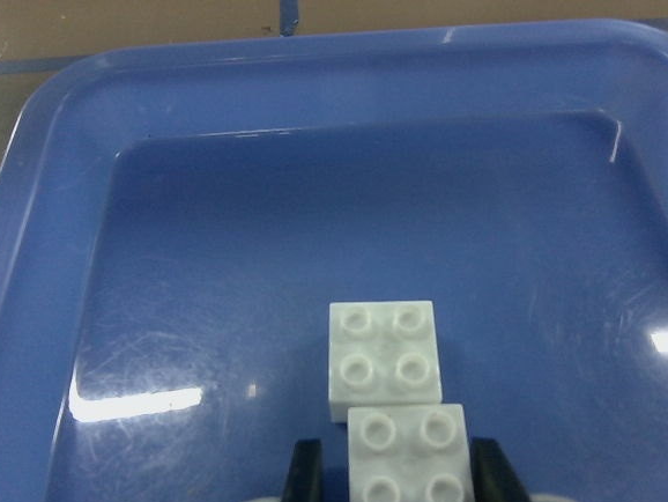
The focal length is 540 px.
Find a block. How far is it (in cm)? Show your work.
Pixel: (412, 491)
Endpoints: (349, 474), (469, 469)
Apparent size = √((469 − 349)² + (474 − 469)²) = 120 px
Real size ≈ 3.0 cm
Depth = focal length × real size ÷ apparent size = 540 × 3.0 ÷ 120 = 13.5 cm
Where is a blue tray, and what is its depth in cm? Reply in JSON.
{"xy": [521, 176], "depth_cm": 21.8}
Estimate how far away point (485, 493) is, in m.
0.137
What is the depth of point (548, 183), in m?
0.216
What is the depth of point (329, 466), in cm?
16.1
